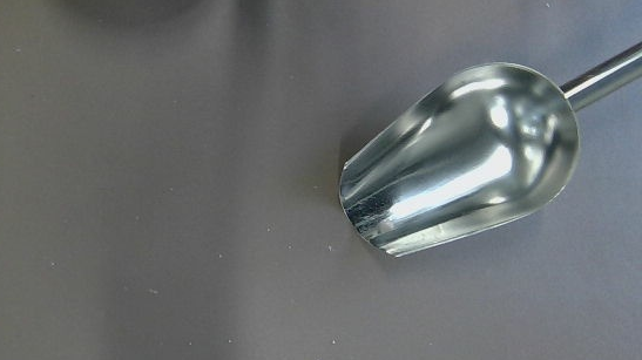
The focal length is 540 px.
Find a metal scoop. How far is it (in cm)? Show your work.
Location: (484, 150)
Endpoints: (473, 68), (522, 216)
Size in the image = √((522 - 473)² + (216 - 68)²) = 156 px
Physical size ≈ 9.7 cm
Distance = focal length × physical size / size in the image = 540 × 9.7 / 156 = 33.6 cm
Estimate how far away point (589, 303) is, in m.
0.36
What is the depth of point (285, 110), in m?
0.37
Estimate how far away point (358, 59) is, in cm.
37.5
